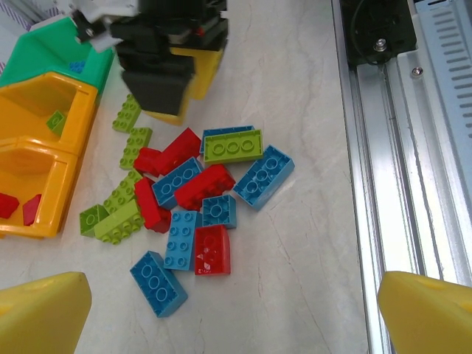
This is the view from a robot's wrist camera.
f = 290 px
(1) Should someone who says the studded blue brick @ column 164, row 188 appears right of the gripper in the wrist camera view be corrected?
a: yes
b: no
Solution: a: yes
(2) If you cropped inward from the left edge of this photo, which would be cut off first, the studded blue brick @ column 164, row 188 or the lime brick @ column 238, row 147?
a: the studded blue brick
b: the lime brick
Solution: a: the studded blue brick
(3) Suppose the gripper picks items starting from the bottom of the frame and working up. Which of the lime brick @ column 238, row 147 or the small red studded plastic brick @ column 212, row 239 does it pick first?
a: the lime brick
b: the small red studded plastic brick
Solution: b: the small red studded plastic brick
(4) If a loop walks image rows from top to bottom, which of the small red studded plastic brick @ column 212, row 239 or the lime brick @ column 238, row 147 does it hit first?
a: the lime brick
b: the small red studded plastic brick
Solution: a: the lime brick
